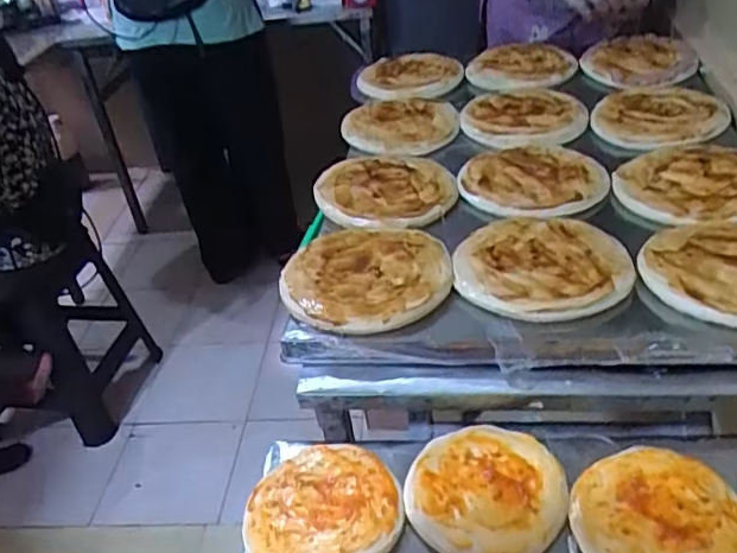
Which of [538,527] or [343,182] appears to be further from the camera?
[343,182]

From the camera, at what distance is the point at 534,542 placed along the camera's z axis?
58.3cm

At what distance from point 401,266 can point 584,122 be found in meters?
0.474

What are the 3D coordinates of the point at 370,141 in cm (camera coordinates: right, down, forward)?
(0.4, -21.8, 109.3)

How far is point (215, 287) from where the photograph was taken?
2.379 metres

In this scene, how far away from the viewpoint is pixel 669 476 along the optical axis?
61.0 centimetres

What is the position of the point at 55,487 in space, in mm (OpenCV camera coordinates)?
(-795, 534, 1710)

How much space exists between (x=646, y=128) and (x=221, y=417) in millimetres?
1288

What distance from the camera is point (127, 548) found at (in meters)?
1.566

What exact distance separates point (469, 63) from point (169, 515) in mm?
1218

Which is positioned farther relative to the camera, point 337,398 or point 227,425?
point 227,425

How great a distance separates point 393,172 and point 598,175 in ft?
0.965

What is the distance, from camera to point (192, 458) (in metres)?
1.634

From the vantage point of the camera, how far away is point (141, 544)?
1.552 meters

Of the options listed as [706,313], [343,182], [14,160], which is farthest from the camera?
[14,160]

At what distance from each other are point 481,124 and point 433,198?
236mm

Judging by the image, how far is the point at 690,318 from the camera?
687mm

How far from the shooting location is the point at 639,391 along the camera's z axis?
2.220ft

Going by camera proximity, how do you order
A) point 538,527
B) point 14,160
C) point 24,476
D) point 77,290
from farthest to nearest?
point 77,290, point 24,476, point 14,160, point 538,527

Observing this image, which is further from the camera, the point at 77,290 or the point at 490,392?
the point at 77,290

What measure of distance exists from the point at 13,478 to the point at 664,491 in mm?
1678

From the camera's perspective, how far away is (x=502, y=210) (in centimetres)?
91.5

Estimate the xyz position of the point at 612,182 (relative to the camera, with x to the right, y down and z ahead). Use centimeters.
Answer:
(33.3, -12.8, 91.8)
